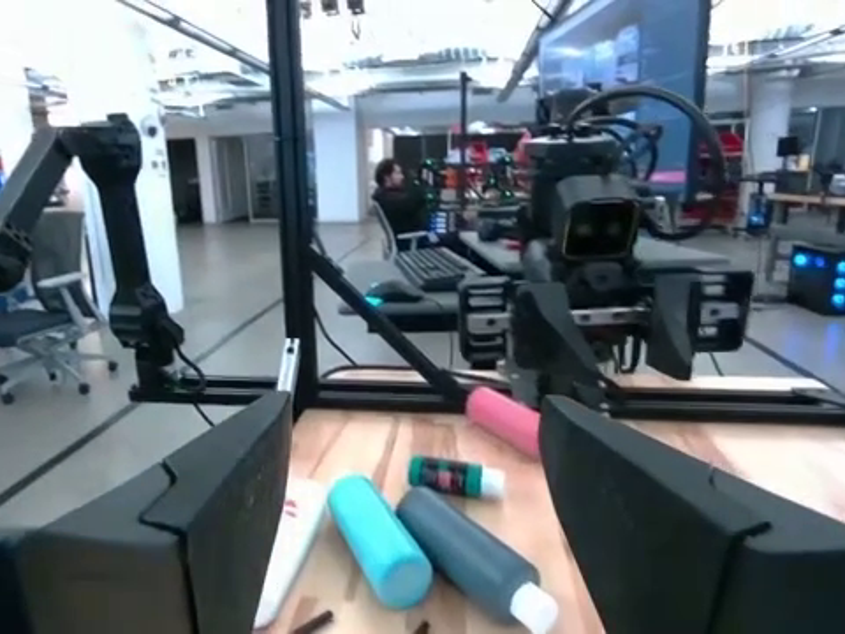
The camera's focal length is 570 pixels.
**Told to pick the object farther right in the photo, which should the robot choose: the light blue bottle seen at <388, 553> or the white cap seen at <532, 604>?
A: the white cap
B: the light blue bottle**
A

**Sweeping the light blue bottle seen at <388, 553> away from the white cap seen at <532, 604> means moving it which way in the image, right or left?
A: right
B: left**
B

